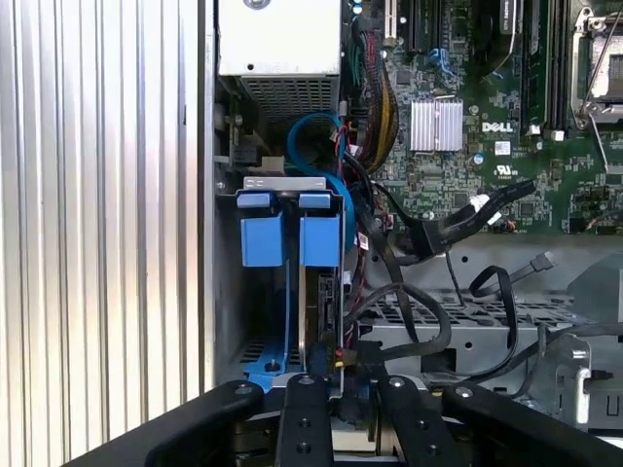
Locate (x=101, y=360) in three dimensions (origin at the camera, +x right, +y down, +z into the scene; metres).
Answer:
(-0.208, 0.121, 0.376)

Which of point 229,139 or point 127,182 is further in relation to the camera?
point 127,182

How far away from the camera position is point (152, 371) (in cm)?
37.5

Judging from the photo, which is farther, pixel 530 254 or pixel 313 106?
pixel 530 254

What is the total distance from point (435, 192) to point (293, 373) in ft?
0.653

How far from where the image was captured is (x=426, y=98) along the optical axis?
1.084 feet

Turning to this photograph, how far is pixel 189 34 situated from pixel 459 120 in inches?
10.36

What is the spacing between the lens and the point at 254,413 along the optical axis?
10.5 cm

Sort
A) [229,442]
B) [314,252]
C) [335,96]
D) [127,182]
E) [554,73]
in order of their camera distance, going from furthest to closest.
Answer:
[127,182] → [554,73] → [335,96] → [314,252] → [229,442]

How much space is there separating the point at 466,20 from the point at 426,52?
0.043 m

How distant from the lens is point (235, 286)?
25.3 cm

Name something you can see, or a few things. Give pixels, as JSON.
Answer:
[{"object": "black disk wire", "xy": [363, 355]}]

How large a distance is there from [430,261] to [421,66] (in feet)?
0.559

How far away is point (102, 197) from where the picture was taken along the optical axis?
36.9 centimetres

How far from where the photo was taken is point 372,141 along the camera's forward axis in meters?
0.267

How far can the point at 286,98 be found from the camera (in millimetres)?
227

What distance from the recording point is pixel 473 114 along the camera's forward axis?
329 mm

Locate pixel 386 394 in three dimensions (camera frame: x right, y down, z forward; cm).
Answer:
(2.1, 4.4, 10.8)
